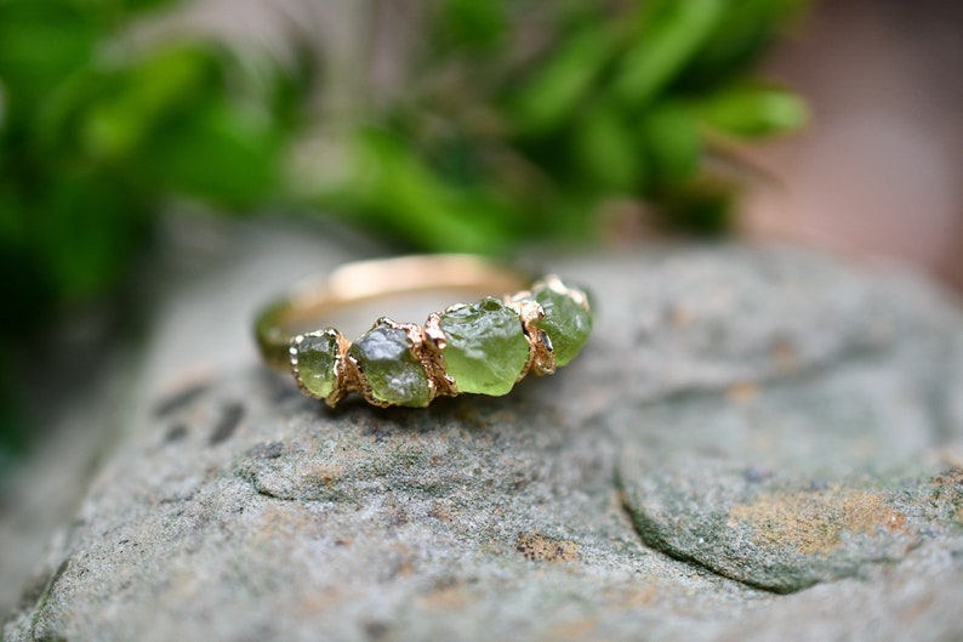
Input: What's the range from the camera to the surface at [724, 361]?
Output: 9.5 cm
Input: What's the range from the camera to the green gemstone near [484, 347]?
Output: 7.5 cm
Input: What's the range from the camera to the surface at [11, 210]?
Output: 10.0 cm
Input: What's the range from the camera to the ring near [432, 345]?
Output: 7.5 cm
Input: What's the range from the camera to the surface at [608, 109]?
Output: 10.7 cm
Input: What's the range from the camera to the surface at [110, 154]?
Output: 10.0 cm
